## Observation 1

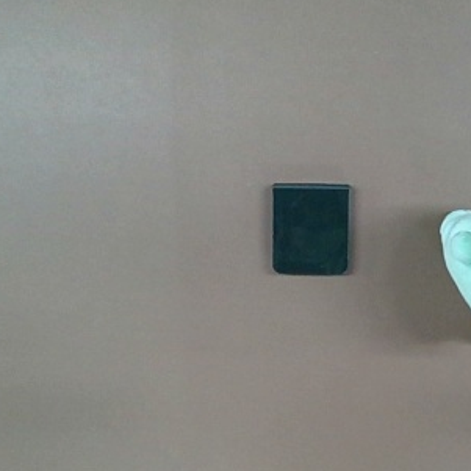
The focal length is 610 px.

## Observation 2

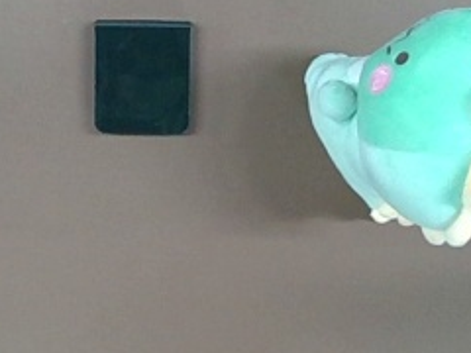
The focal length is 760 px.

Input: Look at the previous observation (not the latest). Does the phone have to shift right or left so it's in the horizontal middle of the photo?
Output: left
